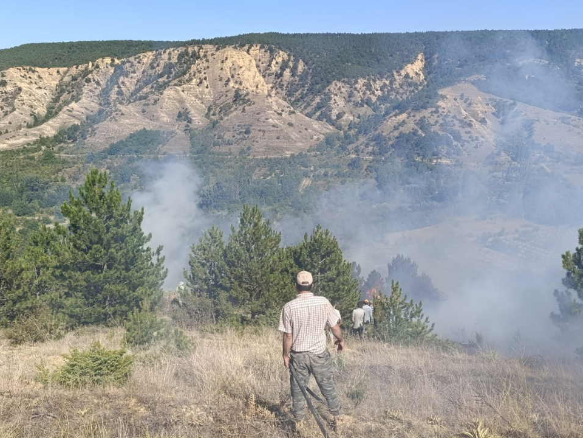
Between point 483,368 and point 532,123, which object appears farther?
point 532,123

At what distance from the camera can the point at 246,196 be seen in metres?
49.5

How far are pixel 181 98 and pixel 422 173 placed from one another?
41.1 meters

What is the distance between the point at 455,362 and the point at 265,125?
66120 mm

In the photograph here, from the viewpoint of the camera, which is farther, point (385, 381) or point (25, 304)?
point (25, 304)

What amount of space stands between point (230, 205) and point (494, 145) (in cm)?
3827

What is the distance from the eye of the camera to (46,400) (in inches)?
175

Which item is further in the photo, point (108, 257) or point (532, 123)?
point (532, 123)

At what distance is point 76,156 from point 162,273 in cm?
5109

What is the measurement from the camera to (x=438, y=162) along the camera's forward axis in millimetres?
62018

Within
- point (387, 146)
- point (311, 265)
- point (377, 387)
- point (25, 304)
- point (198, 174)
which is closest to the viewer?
point (377, 387)

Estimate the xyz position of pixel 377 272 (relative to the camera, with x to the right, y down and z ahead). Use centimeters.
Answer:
(567, 354, 3295)

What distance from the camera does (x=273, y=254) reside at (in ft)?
48.1

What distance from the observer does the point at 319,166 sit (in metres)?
61.5

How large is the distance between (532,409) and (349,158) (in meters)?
61.8

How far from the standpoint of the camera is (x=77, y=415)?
412cm

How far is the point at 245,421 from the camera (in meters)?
4.15

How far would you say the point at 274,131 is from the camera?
229 ft

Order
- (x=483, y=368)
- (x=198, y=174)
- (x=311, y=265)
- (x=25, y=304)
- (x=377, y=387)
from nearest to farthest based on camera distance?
(x=377, y=387), (x=483, y=368), (x=25, y=304), (x=311, y=265), (x=198, y=174)

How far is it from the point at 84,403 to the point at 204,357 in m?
1.83

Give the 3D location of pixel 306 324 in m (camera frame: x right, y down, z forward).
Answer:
(0.12, 0.85, 4.07)

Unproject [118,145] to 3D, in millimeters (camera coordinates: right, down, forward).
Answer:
(-21735, -9187, 63496)

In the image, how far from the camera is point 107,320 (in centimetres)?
1297
